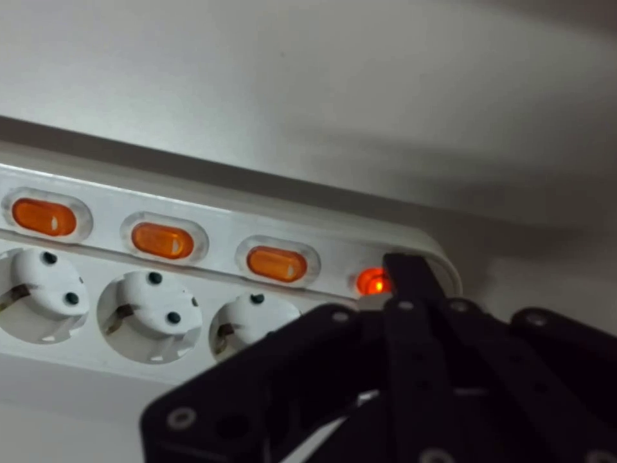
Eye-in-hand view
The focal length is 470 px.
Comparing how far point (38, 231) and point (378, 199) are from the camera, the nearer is point (38, 231).
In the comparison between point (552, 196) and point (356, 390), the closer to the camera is point (356, 390).
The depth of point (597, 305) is 0.22 m.
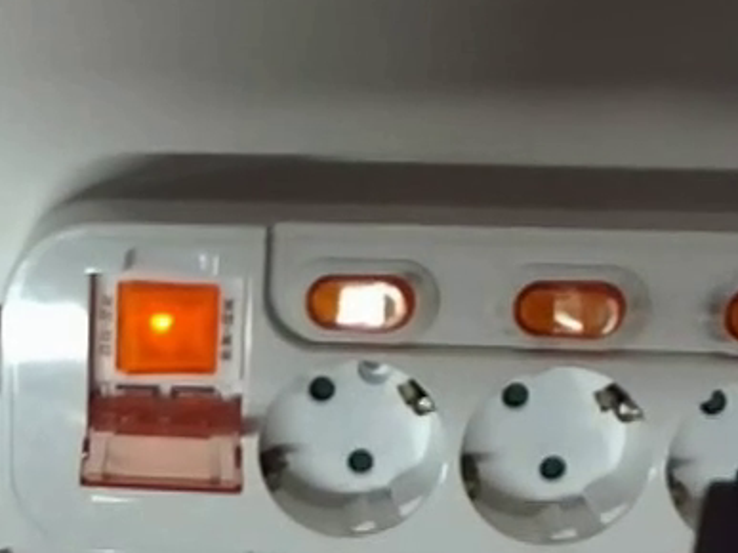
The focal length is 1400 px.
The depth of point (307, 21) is 0.32 m.
